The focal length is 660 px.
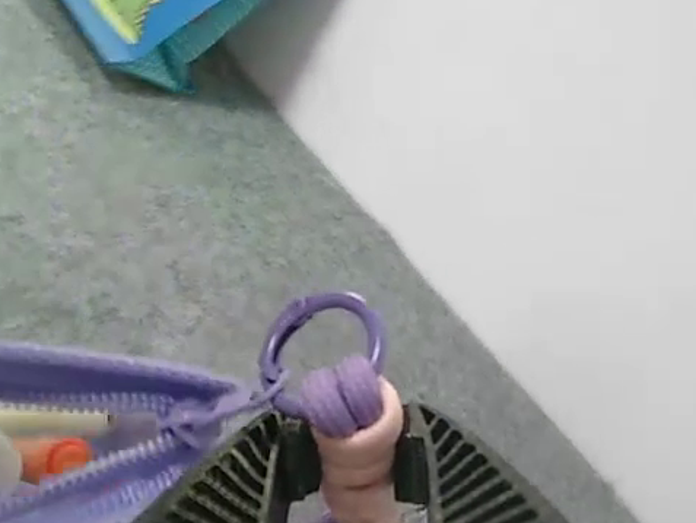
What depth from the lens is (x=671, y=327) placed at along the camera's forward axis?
439mm

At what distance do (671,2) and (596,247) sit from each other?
166 millimetres

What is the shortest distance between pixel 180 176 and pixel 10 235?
0.140 metres

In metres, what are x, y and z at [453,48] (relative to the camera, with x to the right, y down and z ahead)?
(0.083, -0.166, 0.519)

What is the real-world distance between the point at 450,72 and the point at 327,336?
23.6 cm

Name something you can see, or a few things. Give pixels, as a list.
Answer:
- pouch [41,373]

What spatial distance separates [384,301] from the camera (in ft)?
1.661

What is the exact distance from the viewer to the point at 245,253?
1.531 ft

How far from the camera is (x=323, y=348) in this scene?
0.435 meters

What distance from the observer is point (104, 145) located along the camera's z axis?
0.477 metres

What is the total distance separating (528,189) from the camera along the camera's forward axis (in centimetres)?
49.4

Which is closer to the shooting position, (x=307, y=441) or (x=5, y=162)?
(x=307, y=441)

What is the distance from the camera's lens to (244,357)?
397mm

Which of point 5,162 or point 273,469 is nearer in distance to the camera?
point 273,469

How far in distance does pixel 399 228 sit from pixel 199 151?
0.577 feet

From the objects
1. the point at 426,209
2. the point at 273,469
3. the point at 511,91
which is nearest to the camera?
the point at 273,469

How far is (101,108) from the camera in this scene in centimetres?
50.7

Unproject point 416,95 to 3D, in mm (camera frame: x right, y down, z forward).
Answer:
(57, -137, 547)
